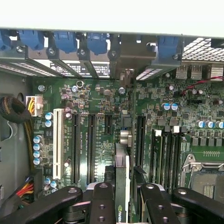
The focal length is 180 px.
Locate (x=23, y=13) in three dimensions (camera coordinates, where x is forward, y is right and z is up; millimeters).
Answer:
(79, -38, 42)

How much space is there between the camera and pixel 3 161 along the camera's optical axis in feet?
0.60

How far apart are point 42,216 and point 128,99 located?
17.3 cm

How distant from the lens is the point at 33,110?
205 millimetres

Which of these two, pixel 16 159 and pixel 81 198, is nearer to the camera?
pixel 81 198

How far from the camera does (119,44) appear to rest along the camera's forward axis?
0.389ft

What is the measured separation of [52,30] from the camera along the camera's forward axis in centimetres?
8.1

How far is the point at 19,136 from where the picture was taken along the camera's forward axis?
0.701ft

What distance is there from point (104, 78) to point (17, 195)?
0.16 metres

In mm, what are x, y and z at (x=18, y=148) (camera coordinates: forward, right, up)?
(213, -108, -43)

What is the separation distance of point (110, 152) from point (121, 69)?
119 millimetres

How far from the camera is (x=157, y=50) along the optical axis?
0.387 feet

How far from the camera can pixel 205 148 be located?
236 mm

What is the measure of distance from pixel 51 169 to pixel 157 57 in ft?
0.62

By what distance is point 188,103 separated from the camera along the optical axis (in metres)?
0.23

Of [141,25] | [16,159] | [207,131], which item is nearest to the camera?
[141,25]

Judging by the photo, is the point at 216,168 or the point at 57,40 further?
the point at 216,168

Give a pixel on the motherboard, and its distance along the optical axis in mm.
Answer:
[189,135], 235 mm
